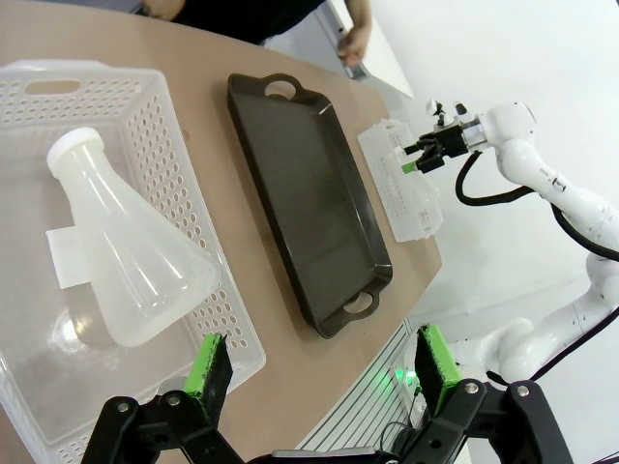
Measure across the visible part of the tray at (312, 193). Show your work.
True size ≈ 40.3 cm
Edges: (270, 75), (357, 319)
Size in pixels = sqrt((357 - 270)^2 + (319 - 75)^2) = 259 px
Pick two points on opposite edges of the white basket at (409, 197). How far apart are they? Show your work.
True size ≈ 28.6 cm
Edges: (381, 121), (424, 237)
Size in pixels = sqrt((424 - 381)^2 + (237 - 121)^2) = 124 px
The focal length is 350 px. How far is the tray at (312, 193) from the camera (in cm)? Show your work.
Distance from the camera = focal length * true size / size in pixels = 350 * 40.3 / 259 = 54.5 cm
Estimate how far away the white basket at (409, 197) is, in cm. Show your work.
Distance from the camera = focal length * true size / size in pixels = 350 * 28.6 / 124 = 80.7 cm
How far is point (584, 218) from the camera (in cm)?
57.2
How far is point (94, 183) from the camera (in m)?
0.231
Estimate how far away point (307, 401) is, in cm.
42.6
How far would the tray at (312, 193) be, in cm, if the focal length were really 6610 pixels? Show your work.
Distance from the camera = focal length * true size / size in pixels = 6610 * 40.3 / 259 = 1028.5 cm
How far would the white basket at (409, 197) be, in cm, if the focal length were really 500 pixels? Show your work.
Distance from the camera = focal length * true size / size in pixels = 500 * 28.6 / 124 = 115.3 cm
